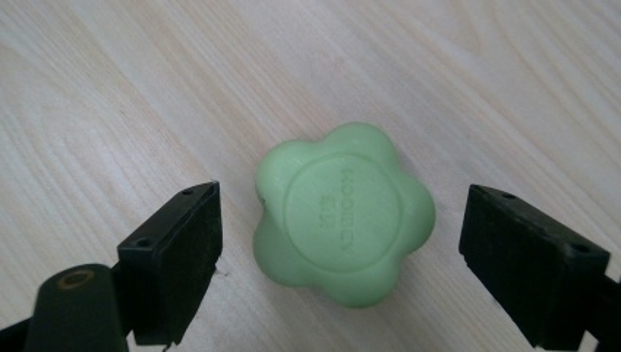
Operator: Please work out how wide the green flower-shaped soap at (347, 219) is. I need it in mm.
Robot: Around 58 millimeters, I'd say.
